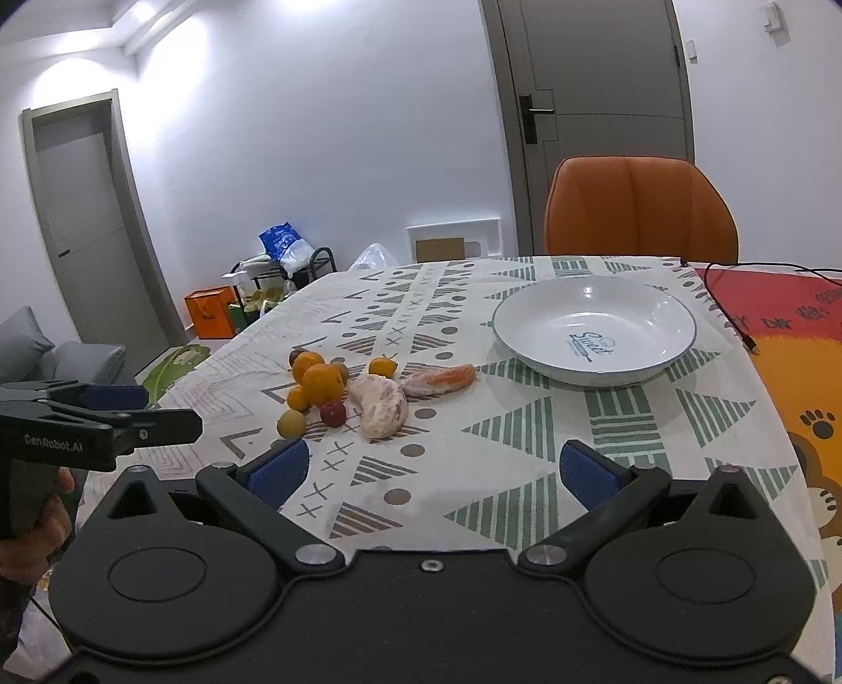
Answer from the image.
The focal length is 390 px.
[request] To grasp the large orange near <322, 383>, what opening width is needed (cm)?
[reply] The width across the large orange near <322, 383> works out to 3.8 cm.
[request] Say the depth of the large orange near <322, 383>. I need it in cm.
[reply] In this image, the depth of the large orange near <322, 383> is roughly 35.2 cm.
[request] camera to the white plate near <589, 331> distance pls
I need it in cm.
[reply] The distance from the camera to the white plate near <589, 331> is 39.9 cm.
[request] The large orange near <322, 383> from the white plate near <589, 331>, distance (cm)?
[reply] A string stretched from the large orange near <322, 383> to the white plate near <589, 331> would measure 27.8 cm.
